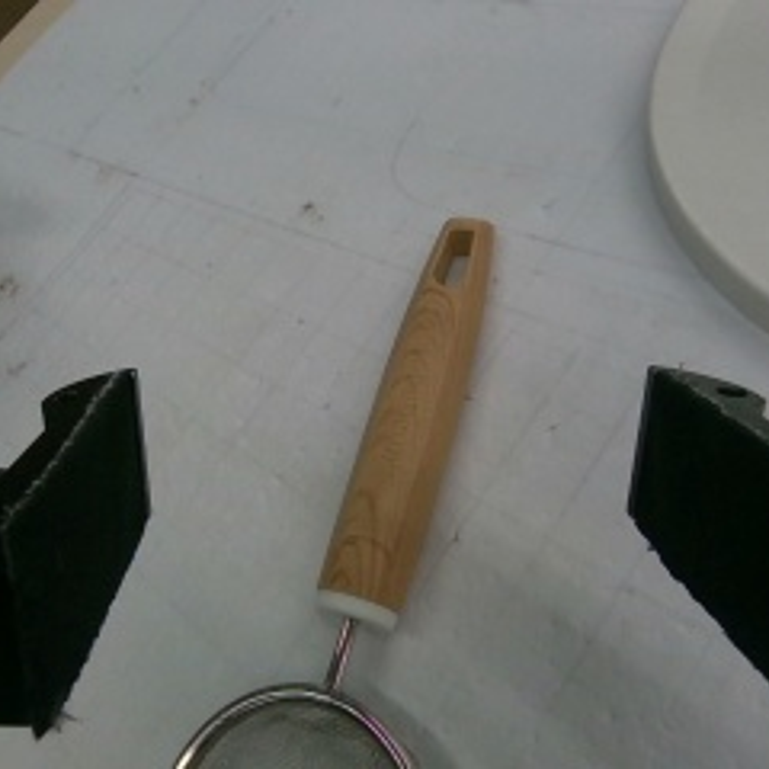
Is it wrong to say that the handle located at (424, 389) sits left of the sieve from the camera's point of view?
yes
If the sieve were pushed toward the left edge of the photo, would it get horizontally farther from the handle?
yes
